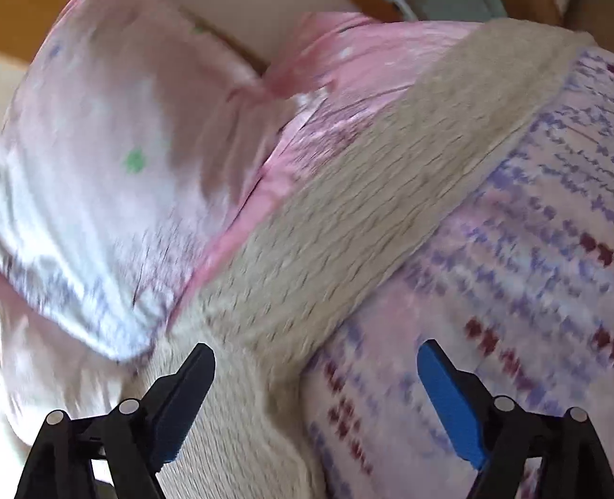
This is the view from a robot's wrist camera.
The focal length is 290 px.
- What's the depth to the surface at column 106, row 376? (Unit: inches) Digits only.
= 14.0
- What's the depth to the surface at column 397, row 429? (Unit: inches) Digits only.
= 5.0
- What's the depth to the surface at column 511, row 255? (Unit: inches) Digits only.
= 4.6
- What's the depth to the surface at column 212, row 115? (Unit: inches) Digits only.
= 9.8
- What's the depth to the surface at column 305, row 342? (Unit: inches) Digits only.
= 7.7
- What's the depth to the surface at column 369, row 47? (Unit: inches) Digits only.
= 10.4
